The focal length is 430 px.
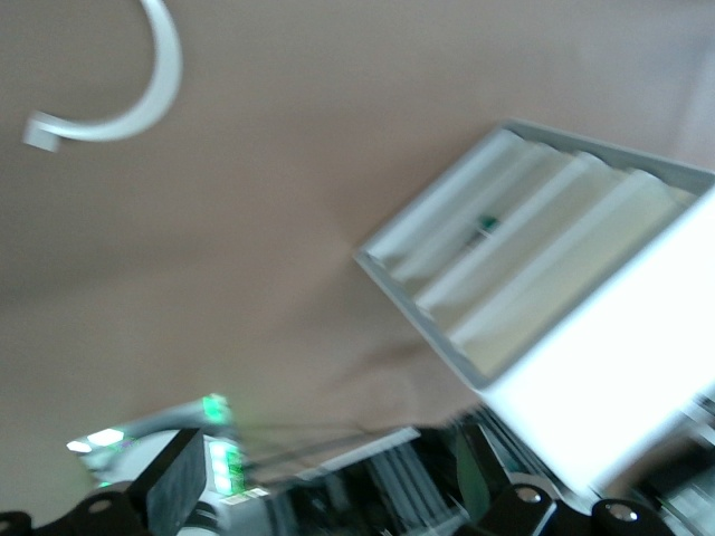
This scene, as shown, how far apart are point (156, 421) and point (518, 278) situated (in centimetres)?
51.9

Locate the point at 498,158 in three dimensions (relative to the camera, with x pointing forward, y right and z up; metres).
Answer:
(0.573, 0.183, 0.153)

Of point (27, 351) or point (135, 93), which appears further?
point (27, 351)

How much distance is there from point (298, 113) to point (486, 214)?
0.828ft

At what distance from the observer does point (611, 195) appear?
417 mm

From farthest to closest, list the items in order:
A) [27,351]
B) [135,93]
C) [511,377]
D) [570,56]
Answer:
[570,56], [27,351], [135,93], [511,377]

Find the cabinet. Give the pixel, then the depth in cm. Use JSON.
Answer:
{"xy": [603, 369], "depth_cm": 41.9}

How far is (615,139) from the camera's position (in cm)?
68.2

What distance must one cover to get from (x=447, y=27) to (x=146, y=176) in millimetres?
373

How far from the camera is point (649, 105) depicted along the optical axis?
2.214 feet

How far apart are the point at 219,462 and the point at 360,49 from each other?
598mm

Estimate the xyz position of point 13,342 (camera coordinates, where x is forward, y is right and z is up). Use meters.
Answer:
(0.477, -0.386, -0.077)

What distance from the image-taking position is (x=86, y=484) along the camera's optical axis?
2.005 ft

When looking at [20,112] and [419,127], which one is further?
[419,127]

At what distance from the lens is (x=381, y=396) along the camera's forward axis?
77.0cm

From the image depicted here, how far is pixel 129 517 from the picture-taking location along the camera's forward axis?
0.324ft

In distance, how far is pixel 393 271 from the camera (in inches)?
21.25

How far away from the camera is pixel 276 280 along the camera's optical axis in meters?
0.57
